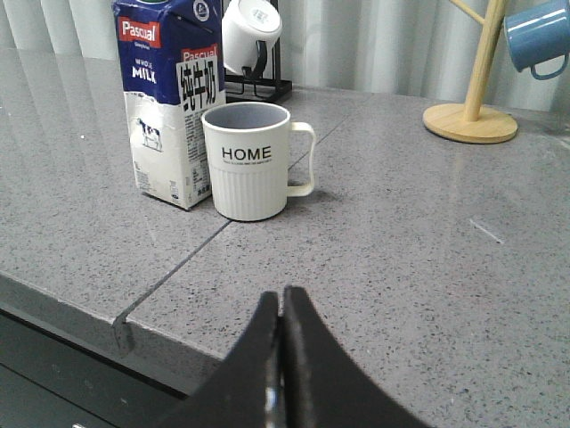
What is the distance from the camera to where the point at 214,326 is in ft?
1.023

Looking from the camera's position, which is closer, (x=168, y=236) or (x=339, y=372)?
(x=339, y=372)

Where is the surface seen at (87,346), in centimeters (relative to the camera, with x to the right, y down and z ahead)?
(-16.1, 11.8, 36.6)

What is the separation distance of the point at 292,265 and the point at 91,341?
170mm

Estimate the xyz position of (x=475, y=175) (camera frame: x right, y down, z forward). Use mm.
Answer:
(220, -33, 503)

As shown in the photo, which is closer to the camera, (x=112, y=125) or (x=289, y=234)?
(x=289, y=234)

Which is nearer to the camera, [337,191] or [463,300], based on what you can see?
[463,300]

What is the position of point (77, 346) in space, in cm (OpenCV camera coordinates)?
(-18.1, 12.6, 39.1)

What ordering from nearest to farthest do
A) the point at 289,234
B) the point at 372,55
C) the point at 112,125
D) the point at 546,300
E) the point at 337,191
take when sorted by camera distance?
the point at 546,300, the point at 289,234, the point at 337,191, the point at 112,125, the point at 372,55

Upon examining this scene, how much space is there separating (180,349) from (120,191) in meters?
0.243

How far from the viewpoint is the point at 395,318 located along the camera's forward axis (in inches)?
12.39

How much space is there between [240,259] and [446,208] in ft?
0.711

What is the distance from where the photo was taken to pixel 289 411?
0.308 feet

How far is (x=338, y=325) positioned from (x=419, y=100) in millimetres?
546

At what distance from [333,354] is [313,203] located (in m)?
0.378

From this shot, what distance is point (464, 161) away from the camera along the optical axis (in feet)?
1.752

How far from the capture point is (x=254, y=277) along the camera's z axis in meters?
0.357

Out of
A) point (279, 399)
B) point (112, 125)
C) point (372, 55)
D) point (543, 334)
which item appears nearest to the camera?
point (279, 399)

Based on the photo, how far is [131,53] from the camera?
0.388 metres

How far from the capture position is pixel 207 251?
38.8 cm

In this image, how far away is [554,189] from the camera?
18.54 inches

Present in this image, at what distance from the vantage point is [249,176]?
0.398m

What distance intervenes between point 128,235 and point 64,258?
5.6 cm
